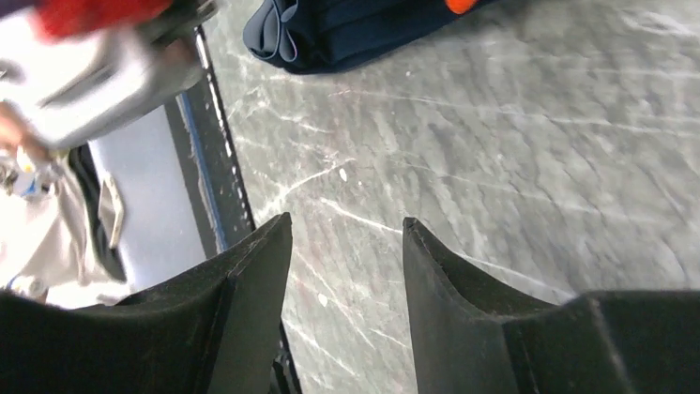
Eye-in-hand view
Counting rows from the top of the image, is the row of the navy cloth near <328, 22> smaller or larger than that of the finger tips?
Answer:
smaller
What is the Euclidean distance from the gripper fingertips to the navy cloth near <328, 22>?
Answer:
0.113m
